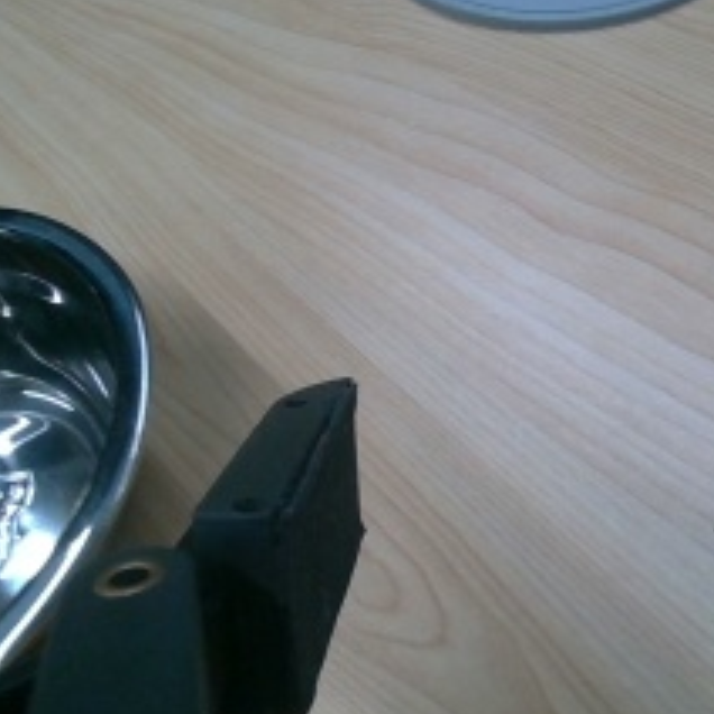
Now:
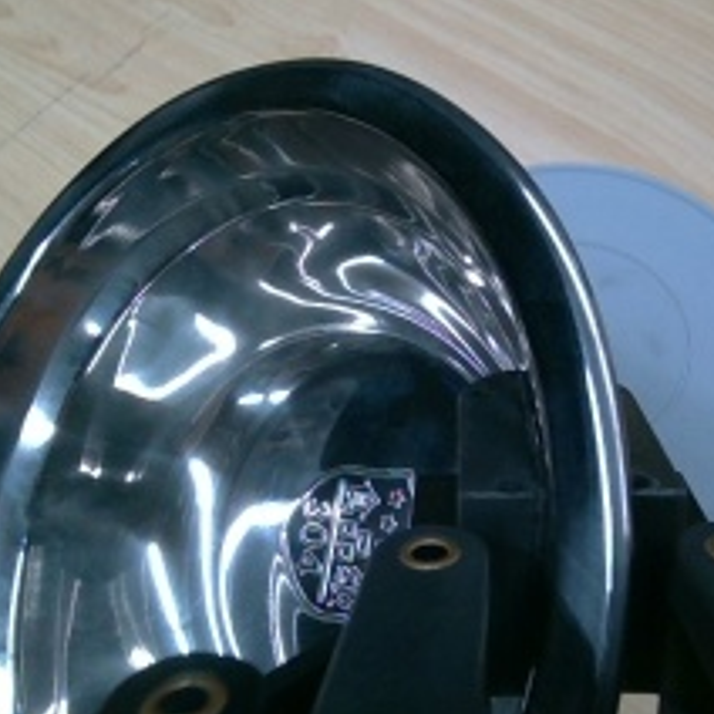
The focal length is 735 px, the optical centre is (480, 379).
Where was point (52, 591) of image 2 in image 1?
out of view
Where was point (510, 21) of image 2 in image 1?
out of view
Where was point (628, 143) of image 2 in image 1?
out of view
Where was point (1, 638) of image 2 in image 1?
out of view
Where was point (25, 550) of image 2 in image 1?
out of view
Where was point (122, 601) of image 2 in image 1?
out of view
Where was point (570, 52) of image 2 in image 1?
out of view
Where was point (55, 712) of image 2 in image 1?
out of view
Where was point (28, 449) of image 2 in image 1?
out of view
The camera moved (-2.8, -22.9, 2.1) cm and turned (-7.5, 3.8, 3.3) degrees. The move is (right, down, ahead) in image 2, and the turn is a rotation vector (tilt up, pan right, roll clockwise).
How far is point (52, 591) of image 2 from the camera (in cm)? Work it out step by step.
In image 1: out of view, so can't triangulate
Estimated depth ≈ 14.6 cm
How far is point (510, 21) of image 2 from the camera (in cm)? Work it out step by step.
In image 1: out of view, so can't triangulate
Estimated depth ≈ 33.5 cm
